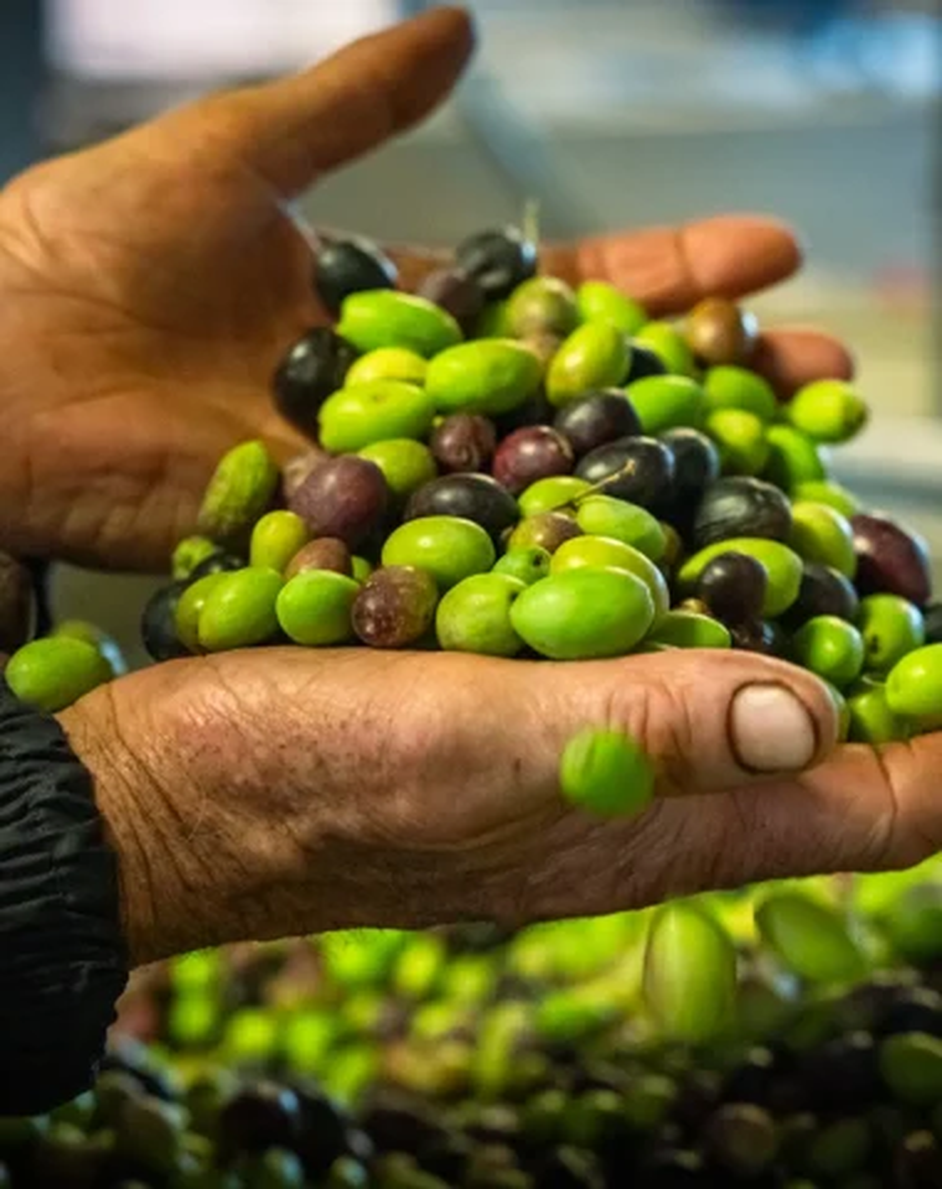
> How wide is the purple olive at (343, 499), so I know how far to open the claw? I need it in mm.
18 mm
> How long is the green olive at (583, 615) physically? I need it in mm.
25 mm
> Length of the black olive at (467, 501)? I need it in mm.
21 mm
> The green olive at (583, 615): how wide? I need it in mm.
15 mm
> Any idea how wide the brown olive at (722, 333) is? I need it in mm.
15 mm
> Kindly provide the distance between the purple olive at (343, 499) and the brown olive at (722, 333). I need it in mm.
132 mm
